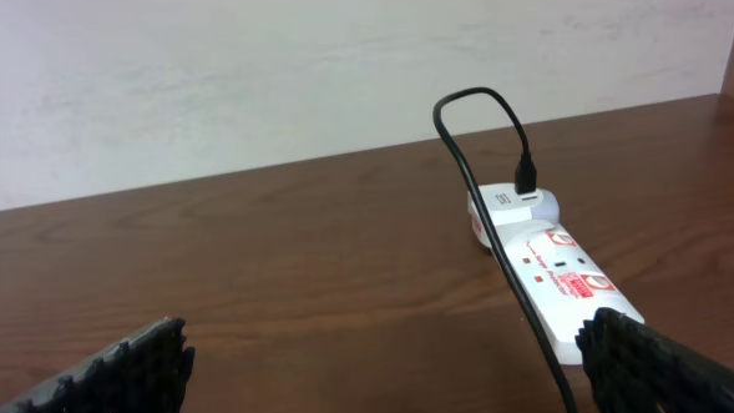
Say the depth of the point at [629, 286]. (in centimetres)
31.2 cm.
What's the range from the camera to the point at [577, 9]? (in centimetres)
54.4 cm.
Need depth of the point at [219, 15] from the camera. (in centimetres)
52.1 cm.
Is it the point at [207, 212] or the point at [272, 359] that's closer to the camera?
The point at [272, 359].
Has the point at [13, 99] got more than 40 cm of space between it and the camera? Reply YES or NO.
YES.
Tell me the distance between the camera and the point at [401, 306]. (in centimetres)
33.3 cm.
